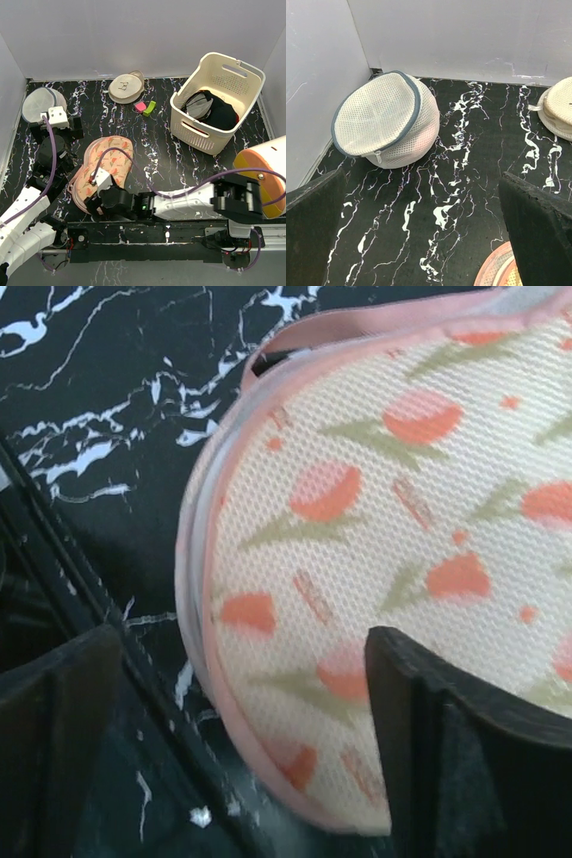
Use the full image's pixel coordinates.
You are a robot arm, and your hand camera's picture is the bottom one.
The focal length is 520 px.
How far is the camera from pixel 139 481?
0.248 metres

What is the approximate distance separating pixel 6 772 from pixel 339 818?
0.127 meters

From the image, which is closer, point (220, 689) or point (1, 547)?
point (220, 689)

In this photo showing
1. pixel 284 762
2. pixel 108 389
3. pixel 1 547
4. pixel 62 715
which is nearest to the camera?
pixel 62 715

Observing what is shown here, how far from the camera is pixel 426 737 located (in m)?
0.099

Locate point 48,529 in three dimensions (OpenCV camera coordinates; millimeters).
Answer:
(-117, -21, 251)

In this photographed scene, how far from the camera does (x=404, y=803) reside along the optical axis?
0.112 m

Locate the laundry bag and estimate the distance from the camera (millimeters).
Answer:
[503,525], 194 millimeters

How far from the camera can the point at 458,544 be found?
0.641ft

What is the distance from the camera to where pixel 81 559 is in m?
0.244

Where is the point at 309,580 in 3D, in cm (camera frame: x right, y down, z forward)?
(0.8, 0.3, 19.3)

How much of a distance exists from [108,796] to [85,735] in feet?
0.409

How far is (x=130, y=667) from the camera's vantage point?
23.0 cm

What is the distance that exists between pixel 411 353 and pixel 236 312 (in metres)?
0.102

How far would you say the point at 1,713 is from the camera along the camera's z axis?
0.263 ft

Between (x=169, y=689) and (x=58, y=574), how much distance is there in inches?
3.14

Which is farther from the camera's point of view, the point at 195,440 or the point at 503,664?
the point at 195,440

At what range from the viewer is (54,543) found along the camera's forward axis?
0.815ft
